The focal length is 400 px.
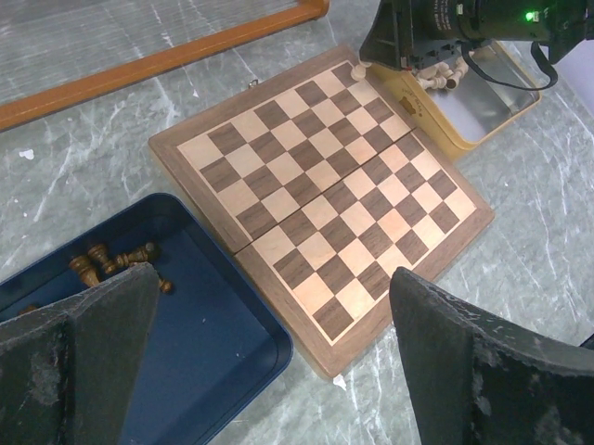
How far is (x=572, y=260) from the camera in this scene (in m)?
0.531

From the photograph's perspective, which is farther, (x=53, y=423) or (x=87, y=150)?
(x=87, y=150)

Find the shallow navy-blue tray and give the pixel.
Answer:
(213, 362)

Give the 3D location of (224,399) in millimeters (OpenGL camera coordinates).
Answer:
(-63, -154, -345)

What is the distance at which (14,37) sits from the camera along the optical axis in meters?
0.411

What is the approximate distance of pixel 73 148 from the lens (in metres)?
0.388

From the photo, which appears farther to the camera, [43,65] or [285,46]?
[285,46]

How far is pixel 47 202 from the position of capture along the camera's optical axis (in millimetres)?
363

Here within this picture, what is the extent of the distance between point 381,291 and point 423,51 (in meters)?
0.228

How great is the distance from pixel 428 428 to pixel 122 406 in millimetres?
88

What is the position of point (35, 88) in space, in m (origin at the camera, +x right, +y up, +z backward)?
(-0.265, 0.136, -0.398)

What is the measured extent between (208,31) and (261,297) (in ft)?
1.112

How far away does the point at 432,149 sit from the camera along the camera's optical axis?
493mm

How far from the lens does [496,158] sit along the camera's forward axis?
55.9 cm

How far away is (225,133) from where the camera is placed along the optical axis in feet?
1.367

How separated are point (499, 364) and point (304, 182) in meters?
0.358

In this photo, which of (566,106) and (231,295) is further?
(566,106)

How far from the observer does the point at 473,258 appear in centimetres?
48.4
